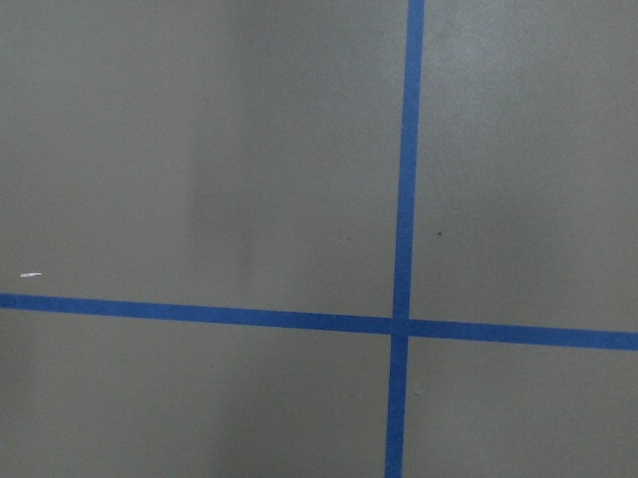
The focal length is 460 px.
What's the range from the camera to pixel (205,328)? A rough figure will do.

Around 29 cm.

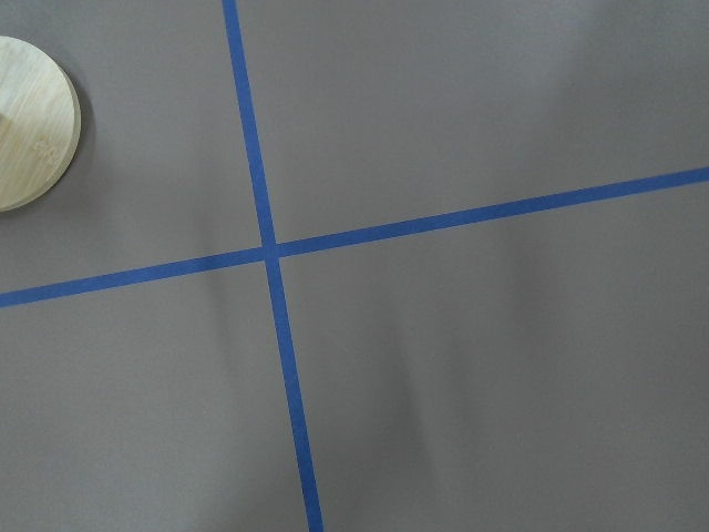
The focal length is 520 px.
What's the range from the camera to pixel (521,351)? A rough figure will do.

Around 36 cm.

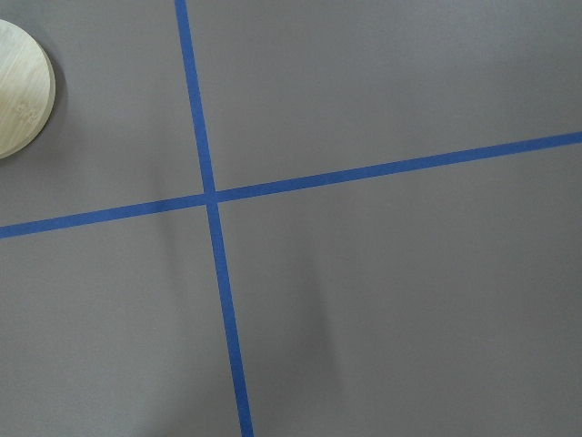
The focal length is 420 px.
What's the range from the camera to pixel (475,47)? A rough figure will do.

Around 38 cm.

